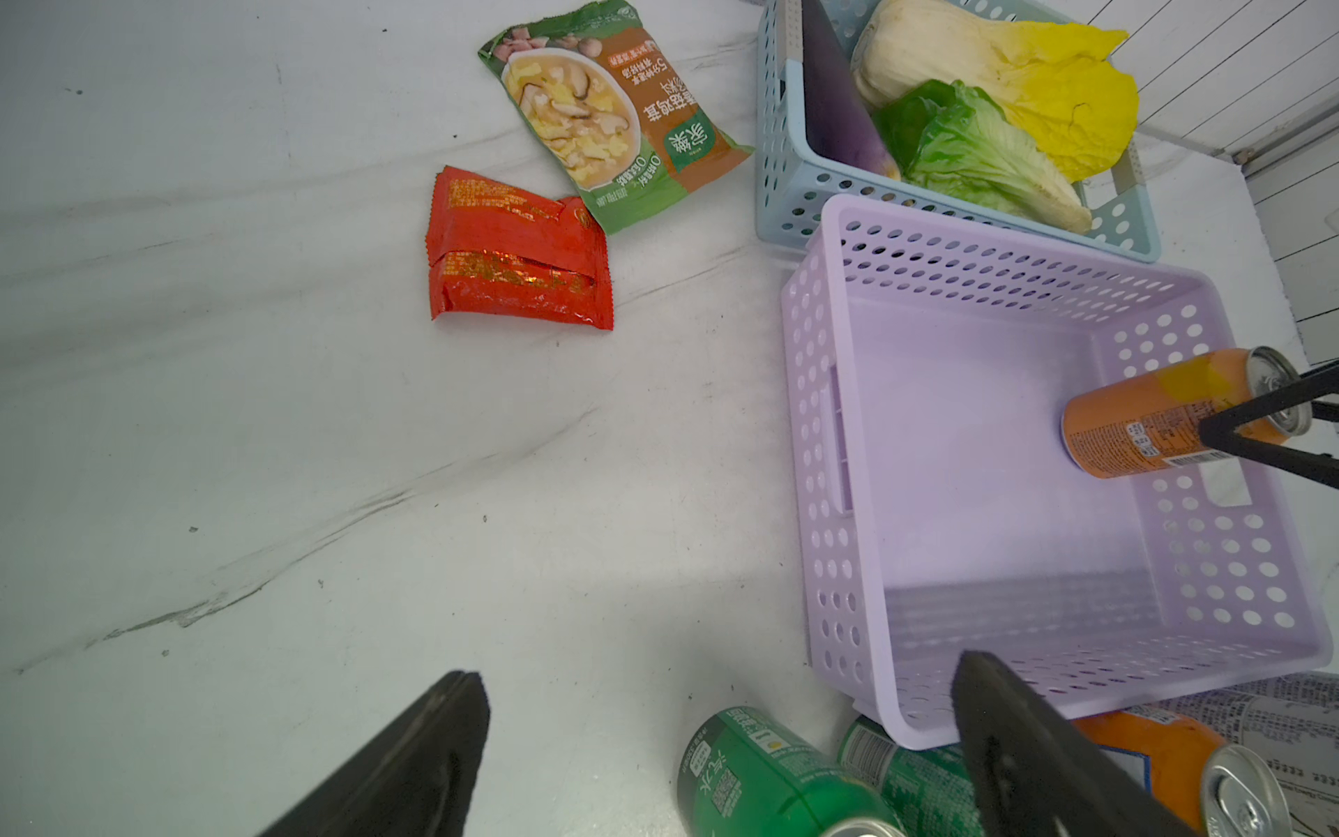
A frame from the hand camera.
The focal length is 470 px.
Which way, right or left, should the lilac basket located at (1137,594) be pushed, as seen from the camera, to bring it to the middle of the picture? Answer: Left.
Viewing this image upside down (turned, not mirrored), which side of the dark green can located at (760,782) is the orange can located at (1127,425) on, left or right? Answer: Left.
Moving the dark green can located at (760,782) and the orange can located at (1127,425) only sideways so that one eclipses the other as seen from the camera, which gets eclipsed, the orange can located at (1127,425) or the dark green can located at (760,782)? Answer: The orange can.
Interpolating halfway from the red packet located at (518,251) toward the orange can located at (1127,425), is the new point to the left or right of where you started? Answer: Right.
For which would a laser rangefinder at the camera measure a longer light flight time: the orange can located at (1127,425) or the dark green can located at (760,782)? Answer: The orange can.
In 'from the camera, the dark green can located at (760,782) is on the ___ of the red packet located at (518,251)', which option is correct, right or left? Answer: Right.
